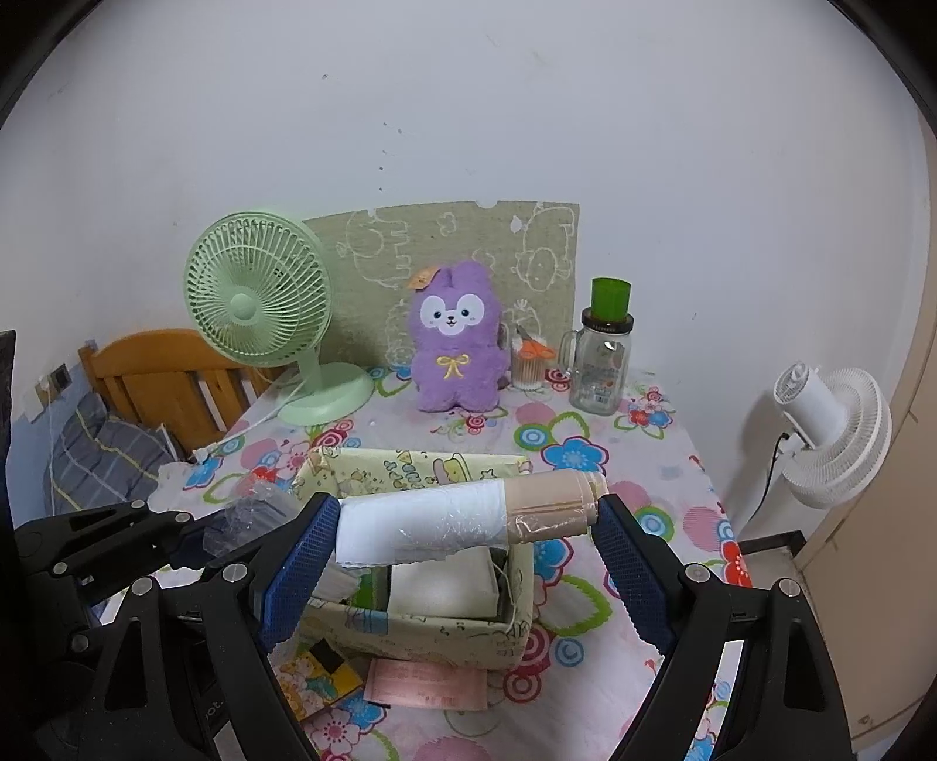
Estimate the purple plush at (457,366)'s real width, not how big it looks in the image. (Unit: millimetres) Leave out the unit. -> 121
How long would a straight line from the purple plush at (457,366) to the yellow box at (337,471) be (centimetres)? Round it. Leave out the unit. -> 23
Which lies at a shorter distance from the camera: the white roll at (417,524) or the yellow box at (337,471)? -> white roll
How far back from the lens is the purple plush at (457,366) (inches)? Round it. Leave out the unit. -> 19
